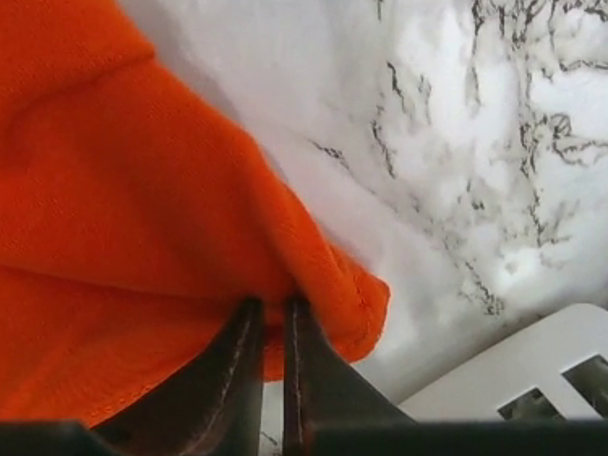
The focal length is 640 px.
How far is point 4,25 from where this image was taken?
98 mm

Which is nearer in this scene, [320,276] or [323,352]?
[323,352]

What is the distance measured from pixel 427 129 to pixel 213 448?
0.097 meters

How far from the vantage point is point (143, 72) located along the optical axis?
0.111 meters

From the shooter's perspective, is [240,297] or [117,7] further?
[240,297]

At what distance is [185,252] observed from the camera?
13.2 cm

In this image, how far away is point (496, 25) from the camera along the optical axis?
0.139 meters

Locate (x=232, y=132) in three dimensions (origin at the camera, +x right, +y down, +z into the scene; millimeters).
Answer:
(-14, -18, 123)

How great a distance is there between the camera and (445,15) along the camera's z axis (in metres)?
0.133

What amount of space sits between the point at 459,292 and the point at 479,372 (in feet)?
0.085

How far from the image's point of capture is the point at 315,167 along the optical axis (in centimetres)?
14.3

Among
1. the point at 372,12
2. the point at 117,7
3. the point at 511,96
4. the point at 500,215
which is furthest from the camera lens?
the point at 500,215

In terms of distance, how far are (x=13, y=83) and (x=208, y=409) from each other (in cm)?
6.2

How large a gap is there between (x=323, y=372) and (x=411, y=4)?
0.077 m

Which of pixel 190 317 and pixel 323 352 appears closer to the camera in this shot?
pixel 323 352

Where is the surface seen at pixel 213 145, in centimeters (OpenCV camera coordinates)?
(-1.7, -1.6, 12.1)

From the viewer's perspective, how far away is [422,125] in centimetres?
14.8

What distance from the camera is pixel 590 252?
20.3 centimetres

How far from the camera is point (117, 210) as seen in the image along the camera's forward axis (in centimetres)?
12.3

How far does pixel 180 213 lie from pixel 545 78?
3.69 inches

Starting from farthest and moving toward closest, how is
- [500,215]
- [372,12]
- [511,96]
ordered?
[500,215] → [511,96] → [372,12]

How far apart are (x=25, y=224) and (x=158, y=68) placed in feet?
0.124

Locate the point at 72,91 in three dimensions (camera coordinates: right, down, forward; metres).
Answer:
(-0.040, -0.023, 0.108)
